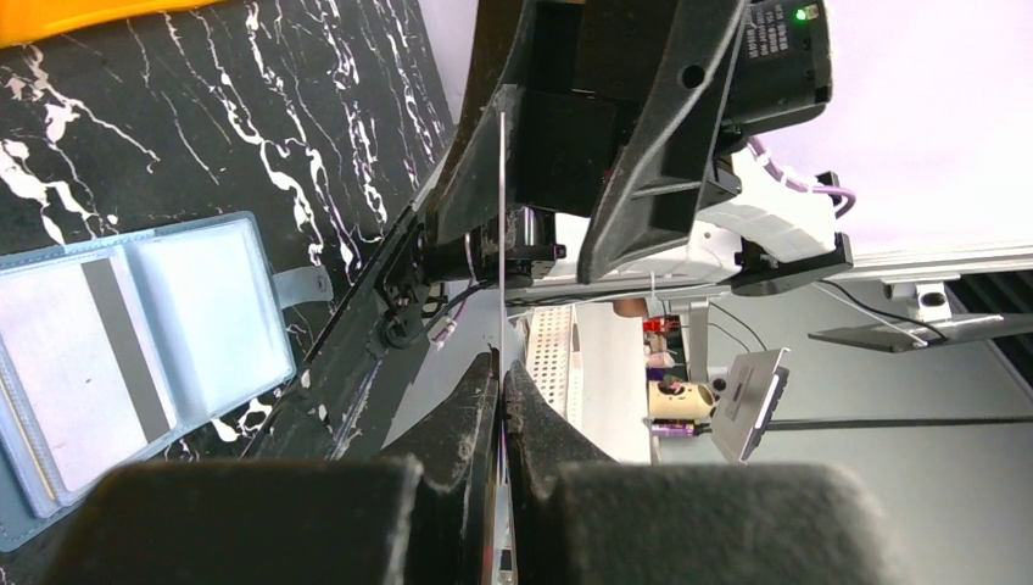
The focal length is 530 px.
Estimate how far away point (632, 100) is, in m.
0.205
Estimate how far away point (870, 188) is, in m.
0.721
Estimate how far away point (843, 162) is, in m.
0.701
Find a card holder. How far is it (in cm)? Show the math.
Position in the image: (145, 344)
Opposite edges: (62, 246), (179, 436)
Span in pixels = √((179 - 62)² + (436 - 246)²) = 223 px
True span ≈ 10.0 cm
Depth = focal length · true span / span in pixels = 530 · 10.0 / 223 = 23.8 cm
